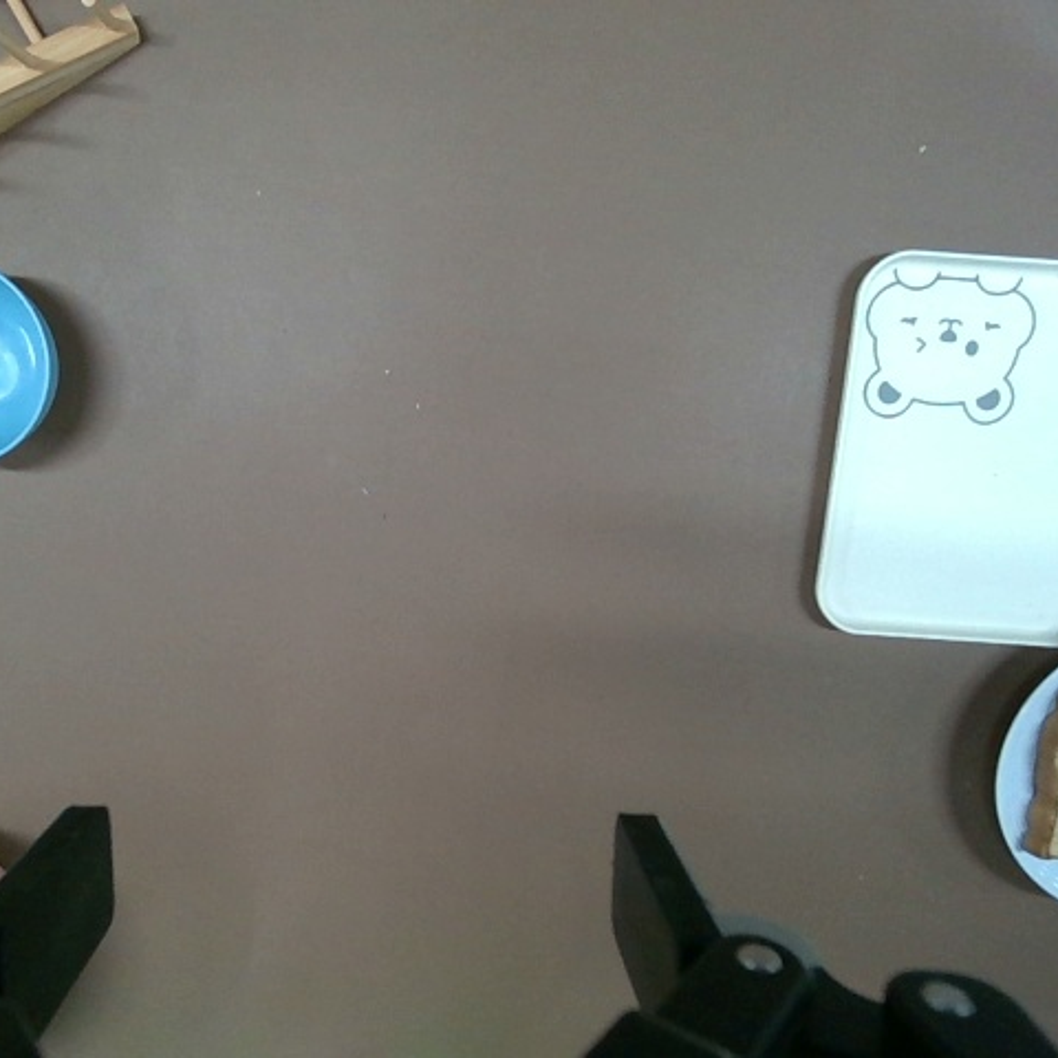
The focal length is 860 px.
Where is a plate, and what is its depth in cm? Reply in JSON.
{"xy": [973, 512], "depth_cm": 60.6}
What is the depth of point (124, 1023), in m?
0.681
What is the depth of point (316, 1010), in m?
0.675
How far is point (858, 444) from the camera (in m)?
0.600
